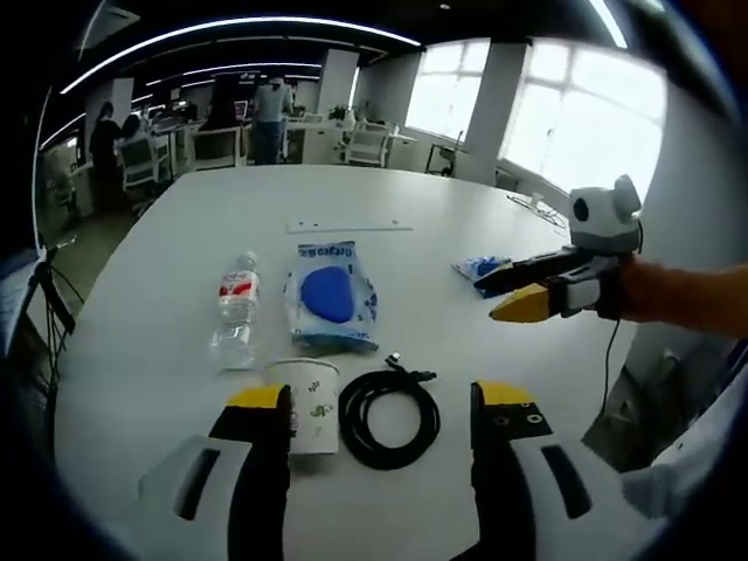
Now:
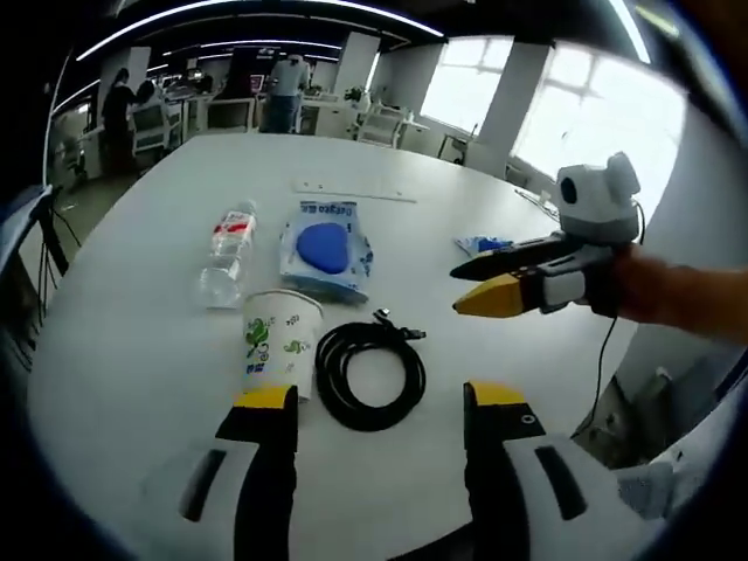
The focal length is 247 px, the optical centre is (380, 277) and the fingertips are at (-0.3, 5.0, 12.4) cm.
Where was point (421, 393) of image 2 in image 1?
[436, 433]
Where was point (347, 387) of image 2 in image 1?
[368, 433]
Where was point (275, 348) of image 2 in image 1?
[302, 415]
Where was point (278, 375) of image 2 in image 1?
[310, 441]
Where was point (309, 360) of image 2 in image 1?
[333, 419]
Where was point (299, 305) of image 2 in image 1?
[317, 370]
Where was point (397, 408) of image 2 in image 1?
[415, 447]
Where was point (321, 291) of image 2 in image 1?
[332, 344]
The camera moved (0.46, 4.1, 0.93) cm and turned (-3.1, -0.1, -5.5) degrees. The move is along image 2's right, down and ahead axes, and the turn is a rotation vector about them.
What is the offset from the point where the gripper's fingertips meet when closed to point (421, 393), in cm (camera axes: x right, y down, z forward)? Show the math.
Match in image 1: (436, 433)
Lens distortion: too large to triangulate
Depth by eye ≈ 21.4 cm
Right of the camera ≈ 3.8 cm
Down from the camera ≈ 11.0 cm
From the fingertips = (right, down, depth) - fingertips = (3.8, 11.0, 21.4) - (-0.3, 5.0, 12.4) = (4.1, 6.0, 9.0) cm
Would the fingertips close on that exact spot? no
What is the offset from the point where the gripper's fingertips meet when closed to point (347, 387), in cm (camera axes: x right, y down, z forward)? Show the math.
Match in image 1: (368, 433)
Lens distortion: too large to triangulate
Depth by eye ≈ 19.9 cm
Right of the camera ≈ -2.9 cm
Down from the camera ≈ 9.7 cm
From the fingertips = (right, down, depth) - fingertips = (-2.9, 9.7, 19.9) - (-0.3, 5.0, 12.4) = (-2.6, 4.7, 7.5) cm
Would the fingertips close on that exact spot? no
